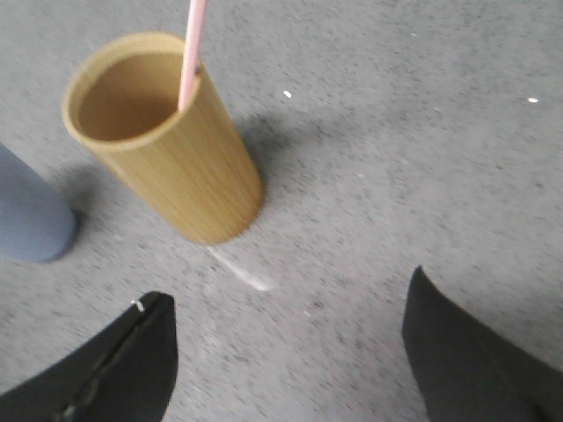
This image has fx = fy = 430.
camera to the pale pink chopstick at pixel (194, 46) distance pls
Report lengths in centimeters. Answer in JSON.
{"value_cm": 21.8}
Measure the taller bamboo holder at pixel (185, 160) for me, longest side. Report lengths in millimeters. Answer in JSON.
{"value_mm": 150}
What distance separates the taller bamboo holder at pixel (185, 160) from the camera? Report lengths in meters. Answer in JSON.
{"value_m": 0.240}
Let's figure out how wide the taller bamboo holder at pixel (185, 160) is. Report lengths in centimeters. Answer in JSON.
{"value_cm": 7.5}
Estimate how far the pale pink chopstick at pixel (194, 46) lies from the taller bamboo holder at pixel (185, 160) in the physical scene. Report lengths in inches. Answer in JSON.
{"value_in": 2.4}
